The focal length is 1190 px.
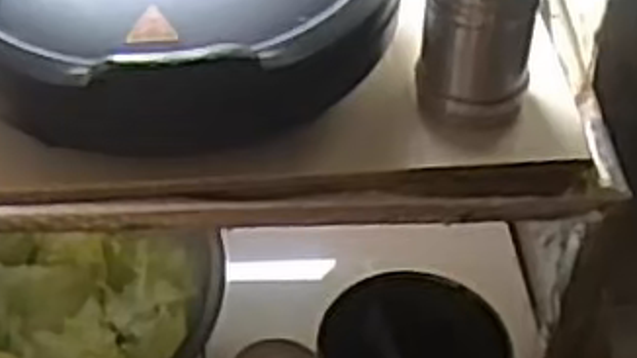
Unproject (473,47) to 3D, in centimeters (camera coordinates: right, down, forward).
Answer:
(8.9, -7.5, 69.0)

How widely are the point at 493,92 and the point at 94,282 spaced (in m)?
0.34

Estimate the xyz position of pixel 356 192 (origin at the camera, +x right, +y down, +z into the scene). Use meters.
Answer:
(0.022, 0.008, 0.709)

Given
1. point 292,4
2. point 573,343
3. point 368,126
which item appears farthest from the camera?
point 573,343

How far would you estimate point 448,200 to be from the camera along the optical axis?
0.71 m

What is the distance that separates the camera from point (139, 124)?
684 mm

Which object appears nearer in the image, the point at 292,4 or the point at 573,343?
the point at 292,4

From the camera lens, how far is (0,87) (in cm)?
66.4

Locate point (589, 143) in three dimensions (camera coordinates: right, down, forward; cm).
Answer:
(16.1, -2.2, 73.3)

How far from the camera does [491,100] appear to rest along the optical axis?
0.71 meters

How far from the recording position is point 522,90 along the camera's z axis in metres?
0.72

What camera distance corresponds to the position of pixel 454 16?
0.68 meters

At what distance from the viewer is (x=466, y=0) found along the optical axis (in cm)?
67.1

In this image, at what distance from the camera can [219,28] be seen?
2.076ft

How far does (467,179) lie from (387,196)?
0.05 m

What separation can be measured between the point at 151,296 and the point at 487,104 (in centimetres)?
31.0

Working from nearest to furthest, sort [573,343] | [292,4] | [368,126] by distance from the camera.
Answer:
[292,4]
[368,126]
[573,343]

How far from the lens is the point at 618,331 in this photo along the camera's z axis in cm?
95.9

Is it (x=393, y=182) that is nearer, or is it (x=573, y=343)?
(x=393, y=182)

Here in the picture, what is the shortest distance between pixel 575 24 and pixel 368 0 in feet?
0.68

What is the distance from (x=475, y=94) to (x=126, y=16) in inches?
8.38

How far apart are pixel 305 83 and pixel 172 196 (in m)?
0.10

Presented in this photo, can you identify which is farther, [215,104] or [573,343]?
[573,343]
